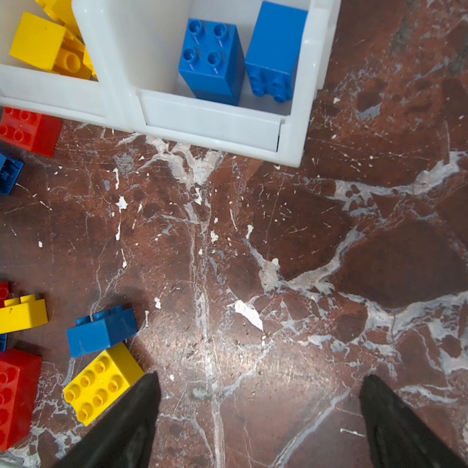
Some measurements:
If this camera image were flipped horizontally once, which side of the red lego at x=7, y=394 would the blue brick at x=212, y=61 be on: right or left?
left

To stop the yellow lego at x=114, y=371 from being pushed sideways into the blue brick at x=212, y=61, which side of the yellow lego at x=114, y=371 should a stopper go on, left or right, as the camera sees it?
right

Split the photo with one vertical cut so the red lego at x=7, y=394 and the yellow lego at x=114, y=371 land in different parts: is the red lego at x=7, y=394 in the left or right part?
left

